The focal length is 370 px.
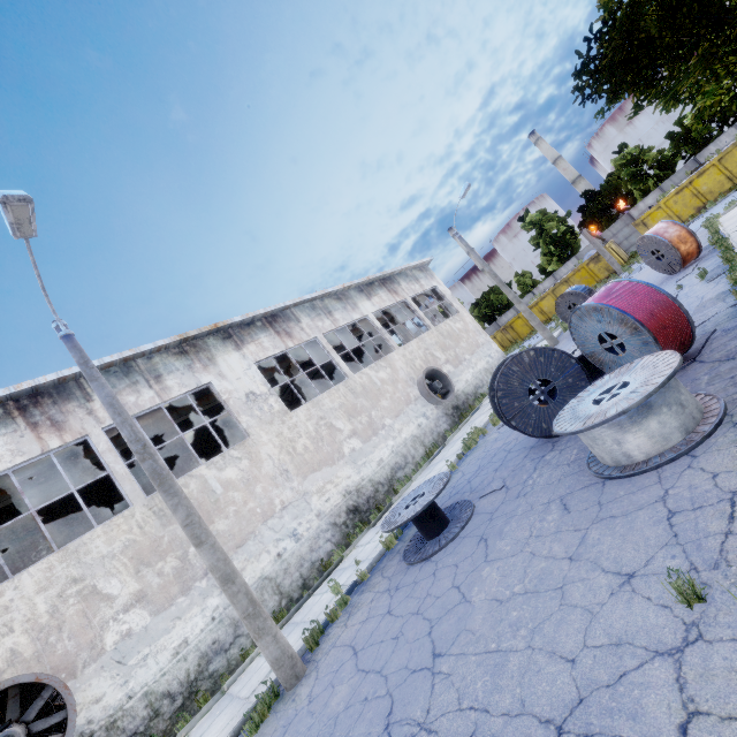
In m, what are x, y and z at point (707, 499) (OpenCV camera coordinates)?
(3.63, 1.40, 3.94)

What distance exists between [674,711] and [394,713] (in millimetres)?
3142

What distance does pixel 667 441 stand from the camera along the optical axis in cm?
507

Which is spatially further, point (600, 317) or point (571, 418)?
point (600, 317)

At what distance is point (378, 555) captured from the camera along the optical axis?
977 cm

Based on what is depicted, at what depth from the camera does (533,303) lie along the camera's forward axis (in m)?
37.3

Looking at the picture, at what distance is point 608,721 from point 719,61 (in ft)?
37.7

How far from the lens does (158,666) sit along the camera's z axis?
30.6 feet

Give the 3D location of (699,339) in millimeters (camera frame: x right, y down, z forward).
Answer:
(6798, -603, 7566)

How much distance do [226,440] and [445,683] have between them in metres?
30.5

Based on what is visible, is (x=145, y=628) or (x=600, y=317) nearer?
(x=600, y=317)

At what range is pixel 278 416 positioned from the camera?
1471cm

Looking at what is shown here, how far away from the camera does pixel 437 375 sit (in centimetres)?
2091

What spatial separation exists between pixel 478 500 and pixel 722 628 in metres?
5.86

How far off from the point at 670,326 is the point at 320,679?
8.96 metres

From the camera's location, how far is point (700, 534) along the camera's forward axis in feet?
11.9

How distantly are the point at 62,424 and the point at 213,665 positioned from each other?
8.06 m

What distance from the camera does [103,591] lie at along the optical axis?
9.52m

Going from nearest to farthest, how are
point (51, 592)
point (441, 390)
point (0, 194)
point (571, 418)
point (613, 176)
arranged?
point (571, 418) → point (0, 194) → point (51, 592) → point (441, 390) → point (613, 176)

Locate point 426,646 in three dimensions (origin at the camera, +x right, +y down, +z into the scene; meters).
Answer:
(0.81, 3.86, 5.11)

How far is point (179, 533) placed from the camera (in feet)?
36.1

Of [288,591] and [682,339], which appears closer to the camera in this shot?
[682,339]

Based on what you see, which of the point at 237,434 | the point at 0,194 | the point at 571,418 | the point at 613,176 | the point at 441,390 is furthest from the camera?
the point at 613,176
